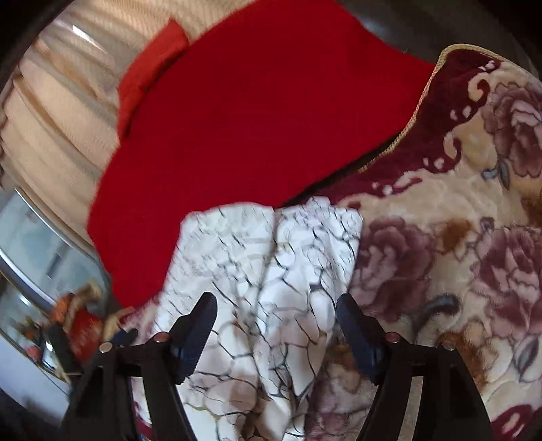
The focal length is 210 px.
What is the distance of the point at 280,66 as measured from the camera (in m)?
0.325

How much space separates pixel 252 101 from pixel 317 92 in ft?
0.442

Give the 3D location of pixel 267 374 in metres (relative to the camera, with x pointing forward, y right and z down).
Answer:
(0.127, -0.004, 0.100)

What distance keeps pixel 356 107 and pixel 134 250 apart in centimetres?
79.9

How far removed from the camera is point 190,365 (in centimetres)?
7.1

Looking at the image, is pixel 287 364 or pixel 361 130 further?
pixel 361 130

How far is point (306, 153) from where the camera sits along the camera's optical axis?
1.142 ft

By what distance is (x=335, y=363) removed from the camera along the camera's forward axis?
15.2 cm

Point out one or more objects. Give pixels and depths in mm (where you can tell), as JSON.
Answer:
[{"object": "red cloth", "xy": [254, 118], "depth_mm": 371}, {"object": "floral blanket", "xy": [458, 237]}]

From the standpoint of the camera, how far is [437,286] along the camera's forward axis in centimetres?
13.5

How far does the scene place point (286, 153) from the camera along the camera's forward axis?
362 mm

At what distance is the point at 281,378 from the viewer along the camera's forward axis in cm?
12.2

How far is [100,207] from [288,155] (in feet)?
2.807

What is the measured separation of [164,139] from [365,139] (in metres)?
0.489

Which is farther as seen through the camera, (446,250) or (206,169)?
(206,169)

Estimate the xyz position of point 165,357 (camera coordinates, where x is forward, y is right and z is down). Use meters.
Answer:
(0.063, -0.042, 0.047)

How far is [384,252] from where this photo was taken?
19.4 centimetres

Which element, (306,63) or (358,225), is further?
(306,63)
